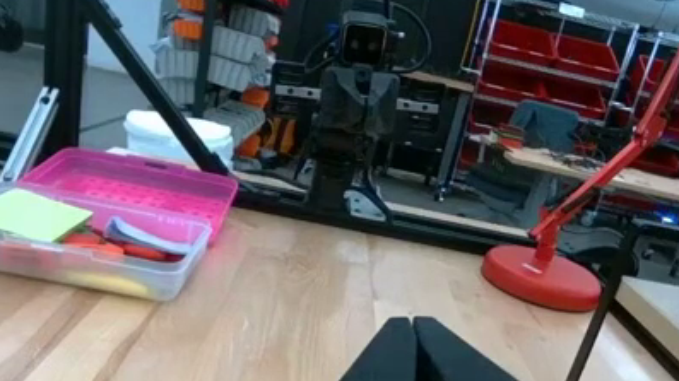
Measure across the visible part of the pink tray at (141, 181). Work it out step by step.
Real span: about 21.6 cm
Opposite edges: (49, 159), (228, 210)
Apparent span = sqrt((228 - 49)^2 + (210 - 159)^2) = 186 px
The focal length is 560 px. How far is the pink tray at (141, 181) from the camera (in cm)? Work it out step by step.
Distance from the camera = focal length * real span / apparent span = 560 * 21.6 / 186 = 65.0 cm
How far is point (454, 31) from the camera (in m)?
4.229
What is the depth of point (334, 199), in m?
0.755
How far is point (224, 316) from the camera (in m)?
0.470
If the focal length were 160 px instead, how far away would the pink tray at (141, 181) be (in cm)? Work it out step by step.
Distance from the camera = focal length * real span / apparent span = 160 * 21.6 / 186 = 18.6 cm
